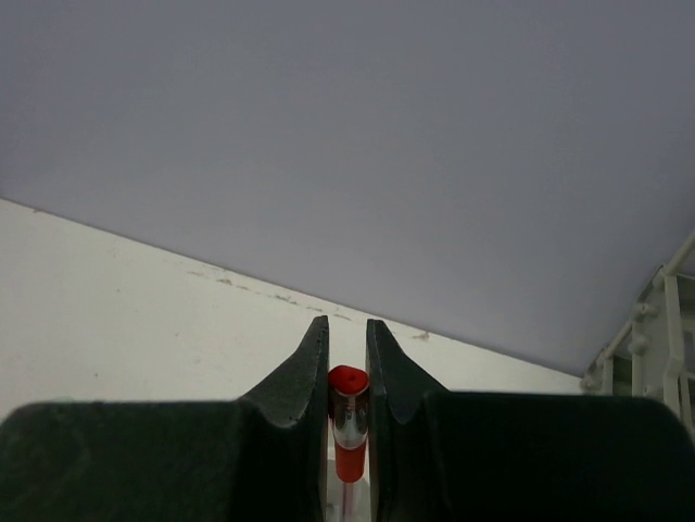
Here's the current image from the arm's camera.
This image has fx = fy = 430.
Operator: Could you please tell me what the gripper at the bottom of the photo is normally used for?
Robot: It is normally used for grasping and holding objects.
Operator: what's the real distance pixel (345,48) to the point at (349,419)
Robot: 9 in
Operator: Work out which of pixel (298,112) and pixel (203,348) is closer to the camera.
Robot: pixel (298,112)
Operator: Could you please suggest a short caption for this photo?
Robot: Red-tipped item between dark gripper jaws
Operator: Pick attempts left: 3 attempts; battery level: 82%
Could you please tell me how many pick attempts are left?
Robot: 3 attempts
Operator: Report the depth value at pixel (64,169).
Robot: 19 in
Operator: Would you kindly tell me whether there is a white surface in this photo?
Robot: Yes, there is a white surface in view.
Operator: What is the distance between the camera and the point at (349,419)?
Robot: 5 in
